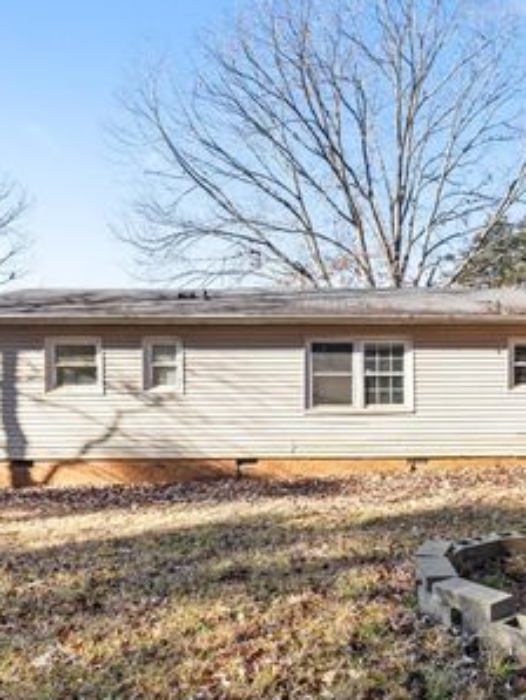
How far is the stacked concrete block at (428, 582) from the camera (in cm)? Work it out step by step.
Endpoints: (435, 555), (435, 620)
Actual size ≈ 39.1 cm
Size in pixels = 620 - 555 = 65 px
Focal length ≈ 620 px
Distance = focal length · actual size / size in pixels = 620 · 39.1 / 65 = 373.0 cm
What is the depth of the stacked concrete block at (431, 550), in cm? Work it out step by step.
Endpoints: (414, 551), (450, 553)
Actual size ≈ 25.4 cm
Size in pixels = √((450 - 414)² + (553 - 551)²) = 36 px
Distance = focal length · actual size / size in pixels = 620 · 25.4 / 36 = 437.4 cm
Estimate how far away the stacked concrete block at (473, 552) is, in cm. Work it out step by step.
Endpoints: (449, 556), (502, 547)
Actual size ≈ 39.3 cm
Size in pixels = √((502 - 449)² + (556 - 547)²) = 54 px
Distance = focal length · actual size / size in pixels = 620 · 39.3 / 54 = 451.2 cm
